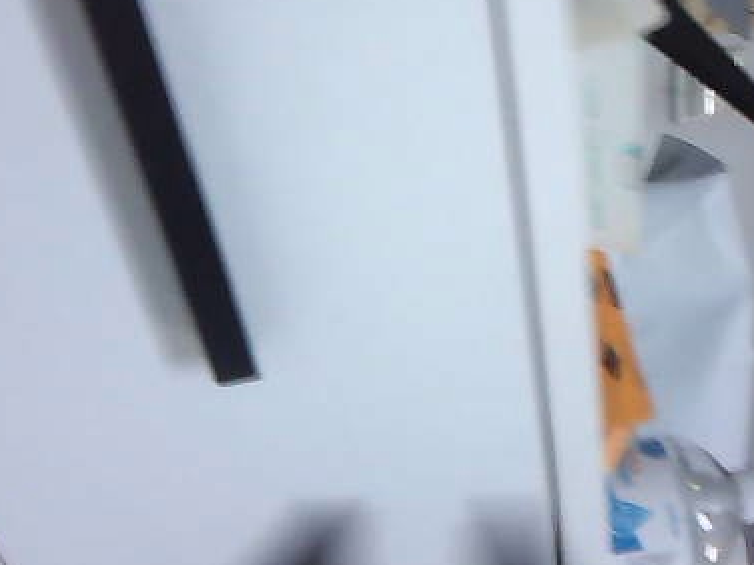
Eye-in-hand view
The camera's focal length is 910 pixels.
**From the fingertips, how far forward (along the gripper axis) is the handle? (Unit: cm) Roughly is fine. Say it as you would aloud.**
Fourteen centimetres

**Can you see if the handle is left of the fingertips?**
Yes

